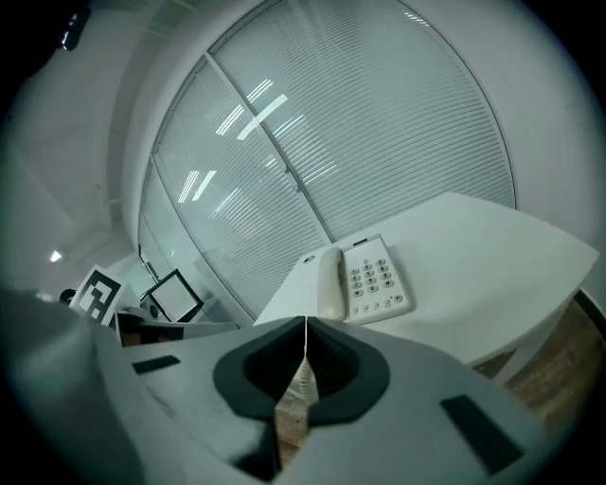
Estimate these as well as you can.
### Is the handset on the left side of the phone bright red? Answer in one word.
White.

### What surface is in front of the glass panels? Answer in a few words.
A white tabletop.

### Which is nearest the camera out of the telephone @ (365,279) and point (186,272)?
telephone @ (365,279)

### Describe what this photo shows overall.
A wide, fisheye view past a gripper shows a white corded-style desk telephone on a white table. Behind it are glass panels with horizontal blinds or stripes and reflections of lights. At the left there is a black and white square marker and a dark-framed panel.

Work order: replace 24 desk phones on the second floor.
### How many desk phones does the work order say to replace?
The work order says to replace 24 desk phones.

